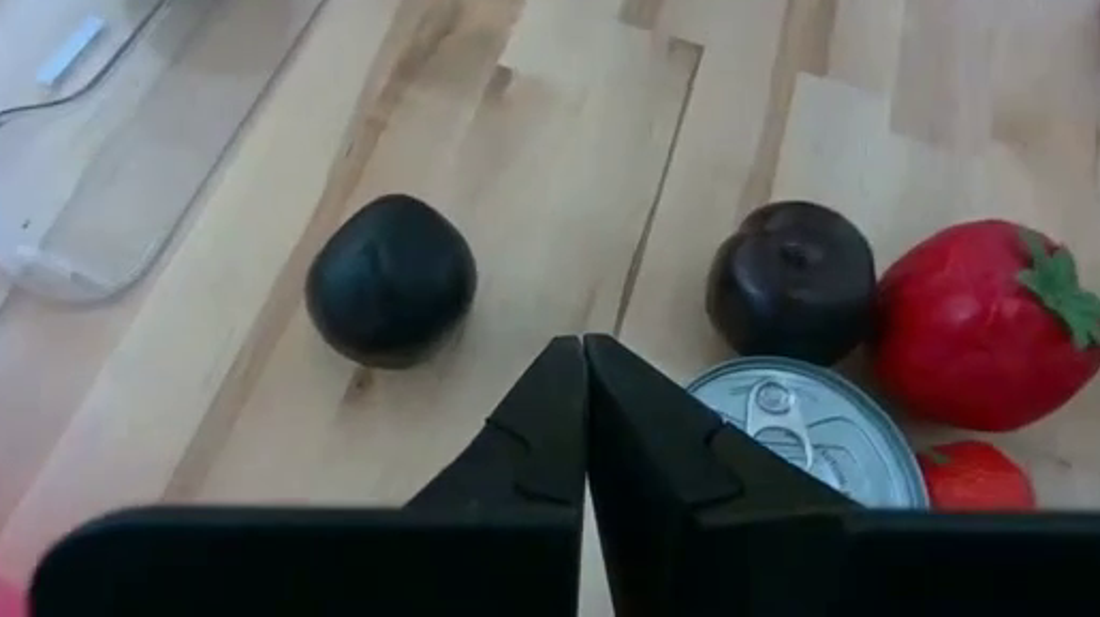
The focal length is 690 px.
Query: Moving leftward in the image from the dark plum, is the gripper heading away from or toward the dark round fruit at (389, 278)?
A) toward
B) away from
Result: A)
Query: Claim one: the dark plum sits left of the strawberry at (987, 327). Claim two: the dark plum sits right of the strawberry at (987, 327). Which claim is false, the first claim or the second claim?
A) the second claim
B) the first claim
Result: A)
Query: With the camera looking straight north, which compass direction, east or west, leads from the dark round fruit at (389, 278) toward the strawberry at (987, 327)?
A) west
B) east
Result: B)
